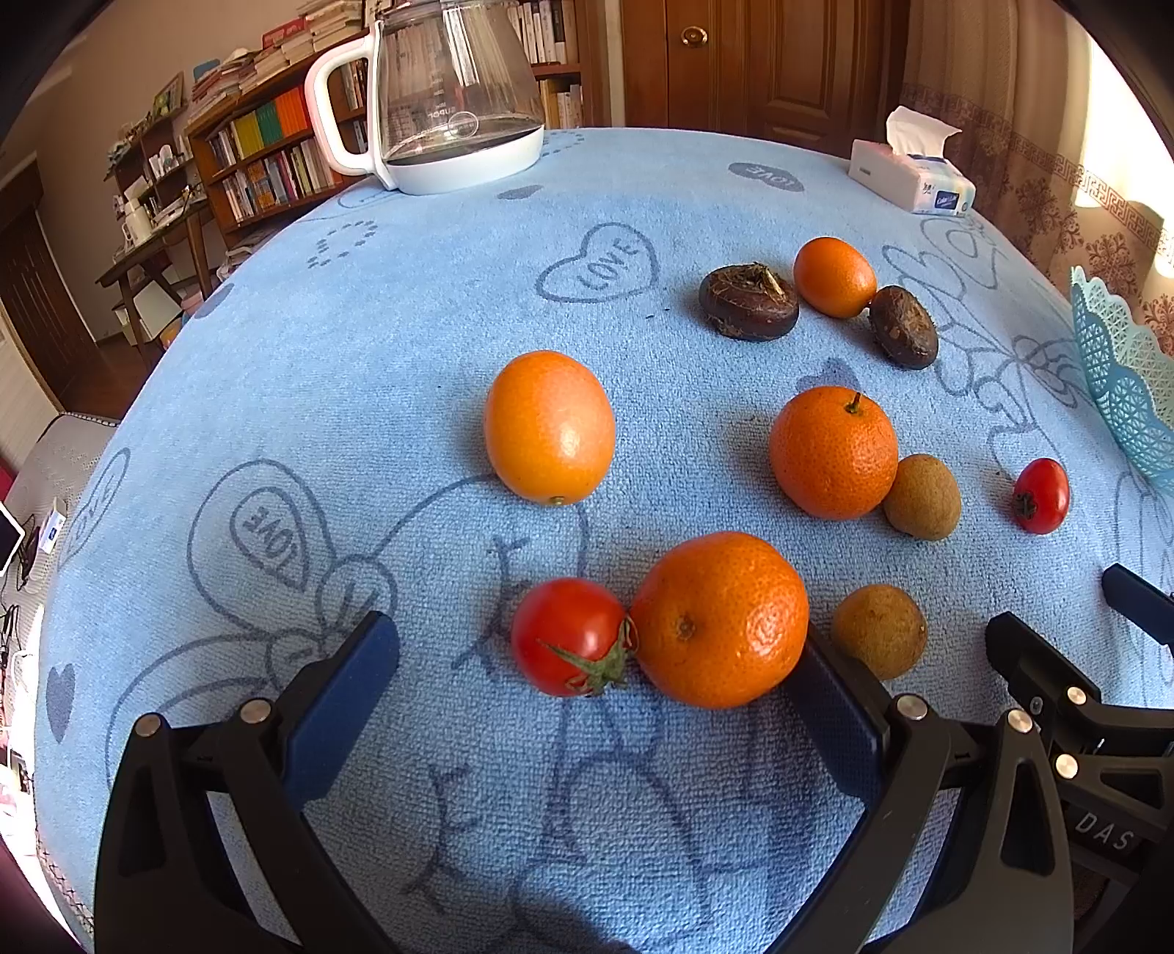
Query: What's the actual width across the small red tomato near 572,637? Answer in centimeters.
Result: 2.6 cm
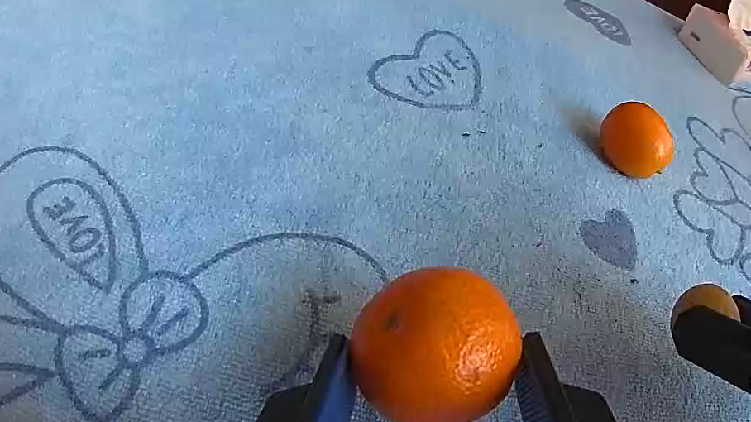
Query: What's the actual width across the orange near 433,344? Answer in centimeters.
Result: 3.7 cm
